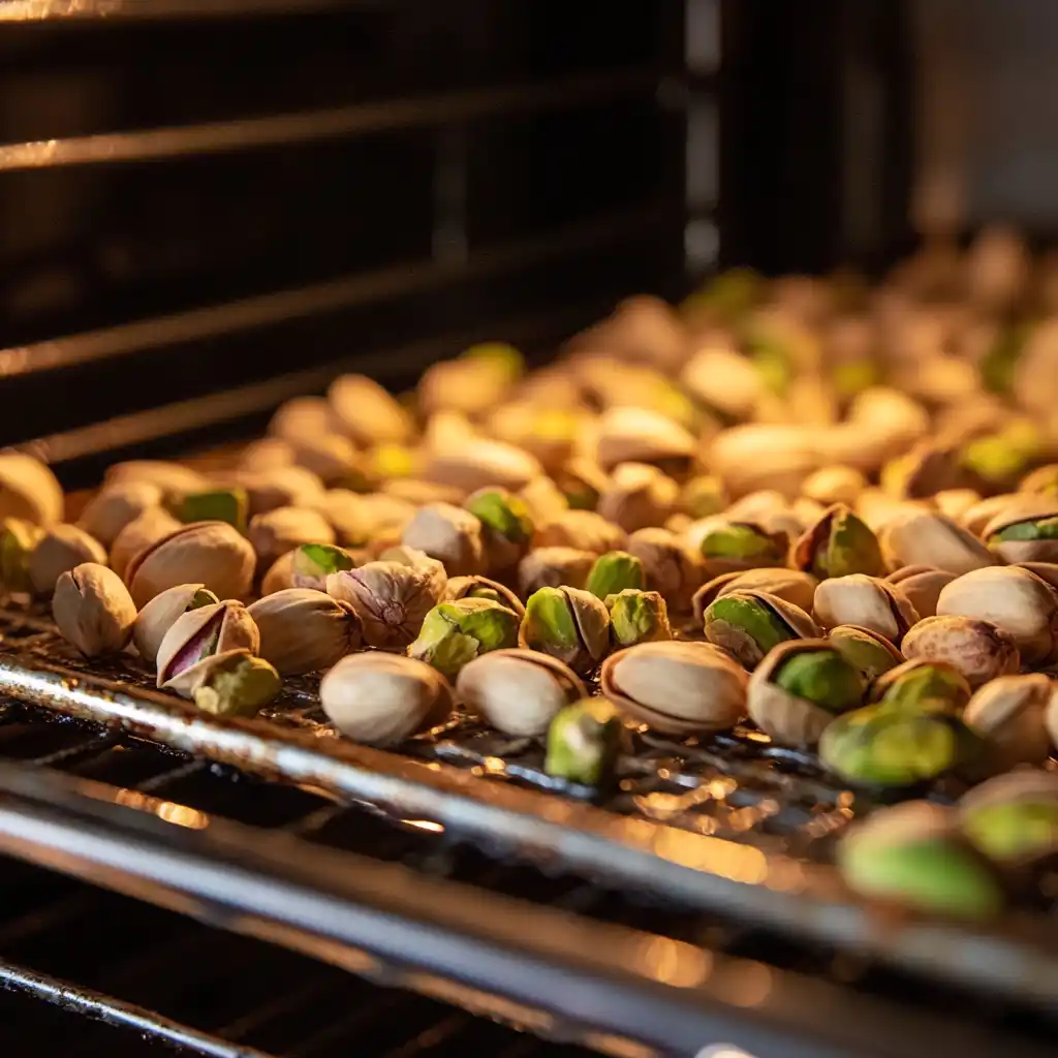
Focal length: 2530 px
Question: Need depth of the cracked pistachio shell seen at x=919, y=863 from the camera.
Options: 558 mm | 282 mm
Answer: 282 mm

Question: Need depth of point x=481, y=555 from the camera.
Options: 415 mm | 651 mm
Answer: 415 mm

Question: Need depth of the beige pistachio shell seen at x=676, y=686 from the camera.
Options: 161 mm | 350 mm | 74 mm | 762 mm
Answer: 350 mm

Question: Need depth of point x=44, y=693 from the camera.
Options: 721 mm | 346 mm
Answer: 346 mm

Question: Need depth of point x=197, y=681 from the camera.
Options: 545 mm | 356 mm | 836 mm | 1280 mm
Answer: 356 mm

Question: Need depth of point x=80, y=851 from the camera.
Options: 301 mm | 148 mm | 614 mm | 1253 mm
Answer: 301 mm

